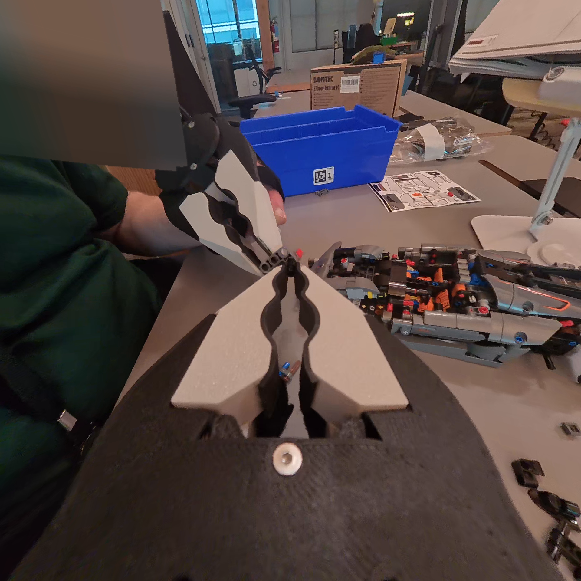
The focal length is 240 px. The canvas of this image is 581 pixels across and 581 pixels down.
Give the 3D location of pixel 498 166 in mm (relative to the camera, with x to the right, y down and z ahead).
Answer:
(439, -260, 513)

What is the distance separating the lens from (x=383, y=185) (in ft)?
1.630

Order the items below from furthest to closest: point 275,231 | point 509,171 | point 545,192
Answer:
point 509,171 → point 545,192 → point 275,231

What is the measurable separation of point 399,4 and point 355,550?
7.189 metres

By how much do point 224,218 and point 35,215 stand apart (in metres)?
0.159

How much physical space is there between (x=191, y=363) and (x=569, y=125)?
1.322 feet

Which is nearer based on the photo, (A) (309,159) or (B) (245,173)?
(B) (245,173)

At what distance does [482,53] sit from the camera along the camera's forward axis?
293mm

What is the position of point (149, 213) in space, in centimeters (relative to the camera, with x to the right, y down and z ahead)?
(-20.6, -11.1, 35.4)

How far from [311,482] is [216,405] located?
0.097ft

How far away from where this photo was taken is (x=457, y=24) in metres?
1.134

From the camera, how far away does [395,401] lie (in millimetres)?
65

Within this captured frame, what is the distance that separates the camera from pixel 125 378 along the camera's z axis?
0.791 feet

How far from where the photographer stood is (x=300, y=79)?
5.344 ft

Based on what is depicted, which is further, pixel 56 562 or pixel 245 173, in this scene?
pixel 245 173

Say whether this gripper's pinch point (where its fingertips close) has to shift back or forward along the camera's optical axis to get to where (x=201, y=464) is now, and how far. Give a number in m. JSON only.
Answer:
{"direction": "back", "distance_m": 0.104}

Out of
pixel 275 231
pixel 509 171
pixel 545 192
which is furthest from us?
pixel 509 171

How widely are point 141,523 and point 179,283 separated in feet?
1.070

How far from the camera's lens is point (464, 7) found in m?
1.100

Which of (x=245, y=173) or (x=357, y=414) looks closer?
(x=357, y=414)

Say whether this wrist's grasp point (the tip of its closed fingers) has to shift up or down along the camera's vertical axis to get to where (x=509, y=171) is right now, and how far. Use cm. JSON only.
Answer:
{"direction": "up", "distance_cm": 22.5}

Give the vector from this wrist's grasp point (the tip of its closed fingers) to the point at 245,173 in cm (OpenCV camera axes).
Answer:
(-3.4, -7.2, 2.9)

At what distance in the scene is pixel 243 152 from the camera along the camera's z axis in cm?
18.6

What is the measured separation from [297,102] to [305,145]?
41.88 inches

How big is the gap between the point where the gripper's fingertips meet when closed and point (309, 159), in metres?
0.367

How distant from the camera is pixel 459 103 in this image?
2.013 meters

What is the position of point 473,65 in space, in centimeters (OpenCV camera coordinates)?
(22.9, -28.2, 30.6)
